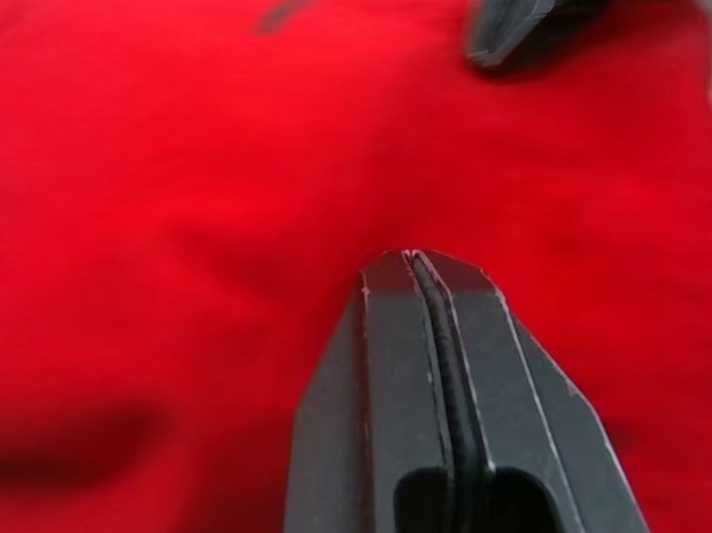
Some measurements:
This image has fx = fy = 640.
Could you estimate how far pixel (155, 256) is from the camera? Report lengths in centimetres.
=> Approximately 9.9 centimetres.
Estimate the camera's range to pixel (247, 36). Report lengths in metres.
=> Its depth is about 0.156 metres.
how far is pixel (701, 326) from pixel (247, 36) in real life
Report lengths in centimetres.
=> I'd say 12.0 centimetres.
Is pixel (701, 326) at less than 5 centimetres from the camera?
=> no
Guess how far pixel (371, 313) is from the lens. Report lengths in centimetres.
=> Close to 7.0 centimetres.
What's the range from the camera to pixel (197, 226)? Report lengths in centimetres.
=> 10.4 centimetres, roughly.
